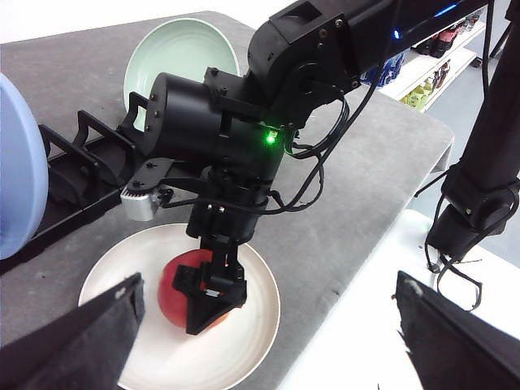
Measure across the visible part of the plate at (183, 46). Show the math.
True size ≈ 17.0 cm
Edge pixels: (125, 73), (227, 39)
Size in the image = √((227 - 125)² + (73 - 39)²) = 108 px
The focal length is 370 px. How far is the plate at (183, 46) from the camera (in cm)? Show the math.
Depth = focal length × true size / size in the image = 370 × 17.0 / 108 = 58.2 cm
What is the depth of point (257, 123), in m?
0.272
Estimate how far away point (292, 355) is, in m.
0.392
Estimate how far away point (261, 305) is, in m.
0.414
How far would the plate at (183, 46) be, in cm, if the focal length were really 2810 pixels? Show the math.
Depth = focal length × true size / size in the image = 2810 × 17.0 / 108 = 442.3 cm
